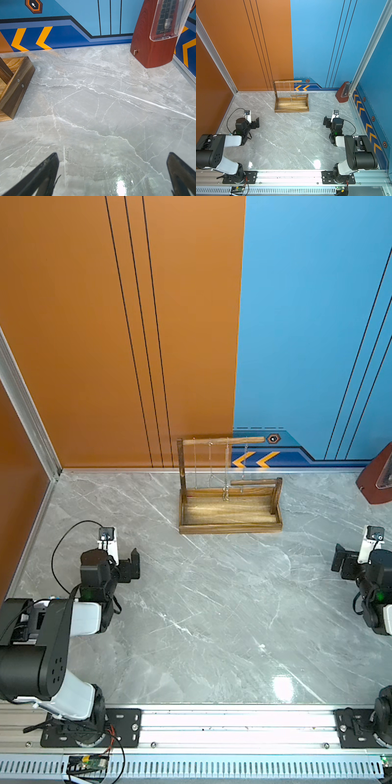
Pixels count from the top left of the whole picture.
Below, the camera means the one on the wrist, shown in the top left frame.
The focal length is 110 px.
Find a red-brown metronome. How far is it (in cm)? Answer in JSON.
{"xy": [152, 42], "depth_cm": 26.2}
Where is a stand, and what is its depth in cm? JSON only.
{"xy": [15, 91], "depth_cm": 22.3}
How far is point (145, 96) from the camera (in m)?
0.24
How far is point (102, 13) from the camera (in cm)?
36.2
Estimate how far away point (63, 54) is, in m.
0.35
